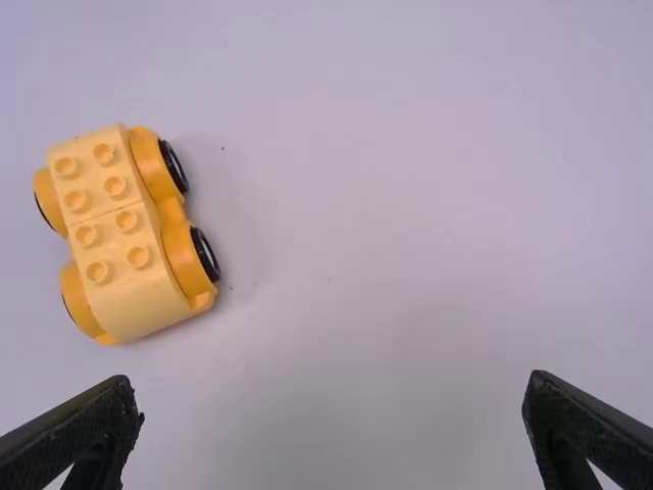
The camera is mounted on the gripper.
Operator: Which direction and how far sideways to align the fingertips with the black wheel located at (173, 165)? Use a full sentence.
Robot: The left/right displacement of the black wheel located at (173, 165) relative to the tool tip is 7.2 centimeters to the left.
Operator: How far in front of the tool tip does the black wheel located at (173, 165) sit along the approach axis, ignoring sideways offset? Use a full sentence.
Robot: Looking down the gripper's axis, the fingertips are behind the black wheel located at (173, 165) by 11.1 centimeters.
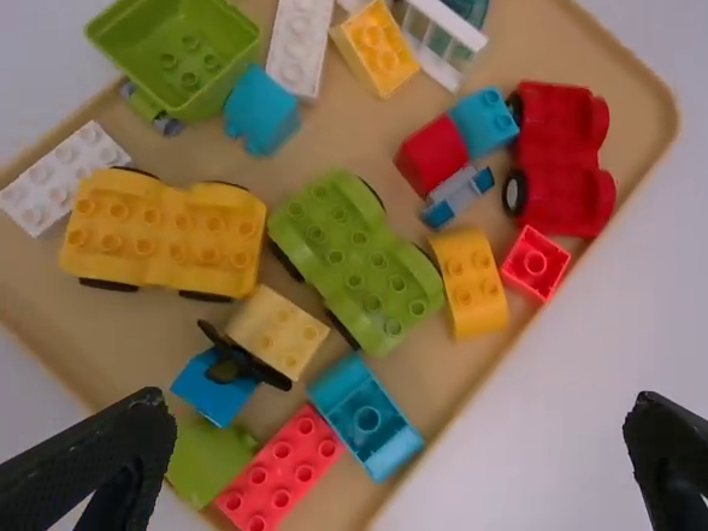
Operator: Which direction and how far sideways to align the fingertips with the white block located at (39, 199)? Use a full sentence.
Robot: The left/right displacement of the white block located at (39, 199) relative to the tool tip is 18.9 centimeters to the left.
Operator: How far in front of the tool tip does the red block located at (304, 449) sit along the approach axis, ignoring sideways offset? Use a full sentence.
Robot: Looking down the gripper's axis, the fingertips are behind the red block located at (304, 449) by 10.0 centimeters.
